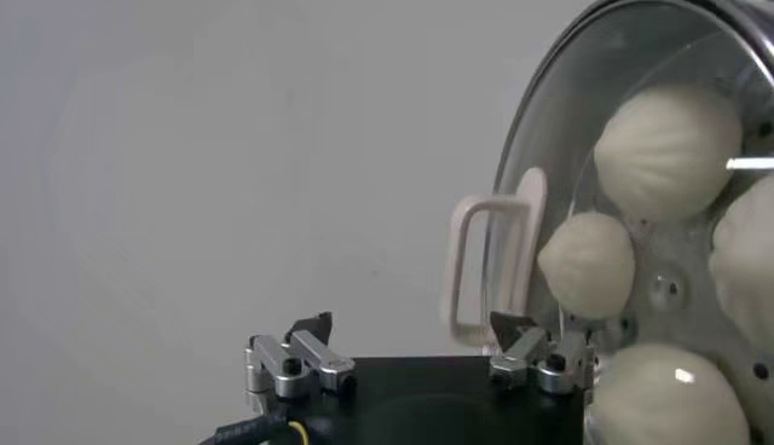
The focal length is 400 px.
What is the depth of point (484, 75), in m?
0.528
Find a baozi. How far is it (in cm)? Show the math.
Location: (670, 139)
Opposite edges: (634, 217), (699, 87)
Apparent span = √((699 - 634)² + (217 - 87)²) = 145 px
Real span ≈ 7.7 cm
Depth = focal length · real span / apparent span = 400 · 7.7 / 145 = 21.2 cm
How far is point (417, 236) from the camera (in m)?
0.550
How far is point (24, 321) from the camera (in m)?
0.550
